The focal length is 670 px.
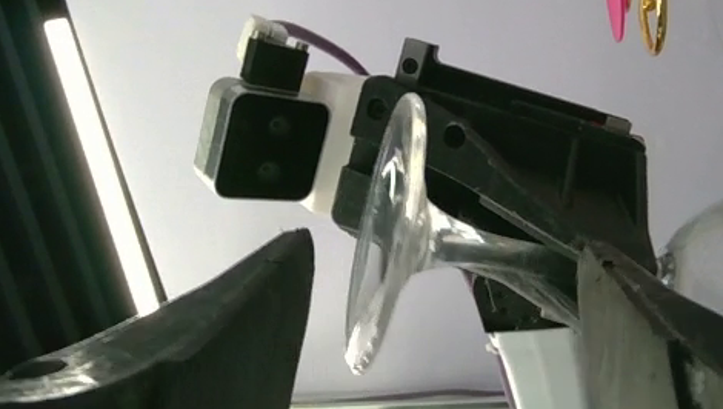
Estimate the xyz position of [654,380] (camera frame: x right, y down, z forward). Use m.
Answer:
(0.040, 0.024, 0.088)

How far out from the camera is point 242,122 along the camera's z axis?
0.826 ft

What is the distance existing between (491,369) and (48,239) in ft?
5.865

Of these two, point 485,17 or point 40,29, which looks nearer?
point 485,17

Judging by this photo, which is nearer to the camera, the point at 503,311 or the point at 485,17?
the point at 503,311

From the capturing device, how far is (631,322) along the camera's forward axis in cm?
9.9

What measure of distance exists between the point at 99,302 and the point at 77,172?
446mm

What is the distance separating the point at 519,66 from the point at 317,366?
47.6 cm

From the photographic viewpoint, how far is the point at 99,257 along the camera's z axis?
239.3cm

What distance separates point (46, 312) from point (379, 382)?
1673 millimetres

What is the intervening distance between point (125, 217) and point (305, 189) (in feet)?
7.665

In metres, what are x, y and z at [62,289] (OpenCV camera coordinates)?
(-0.930, 0.265, 2.260)

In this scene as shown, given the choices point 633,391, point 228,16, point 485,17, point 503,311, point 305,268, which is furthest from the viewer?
point 228,16

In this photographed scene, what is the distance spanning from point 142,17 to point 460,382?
570 millimetres

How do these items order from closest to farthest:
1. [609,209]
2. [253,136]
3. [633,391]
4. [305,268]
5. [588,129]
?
[633,391]
[305,268]
[609,209]
[588,129]
[253,136]

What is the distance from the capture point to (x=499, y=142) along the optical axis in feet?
0.734

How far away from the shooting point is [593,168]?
0.216 meters

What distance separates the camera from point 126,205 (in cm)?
246.4

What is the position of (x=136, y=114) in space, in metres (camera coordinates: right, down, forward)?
(-0.261, -0.107, 0.821)

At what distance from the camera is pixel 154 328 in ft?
0.310

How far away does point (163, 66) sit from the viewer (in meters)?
0.787

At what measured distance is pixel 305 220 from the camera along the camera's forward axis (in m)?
0.820

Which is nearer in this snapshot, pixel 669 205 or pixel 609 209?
pixel 609 209
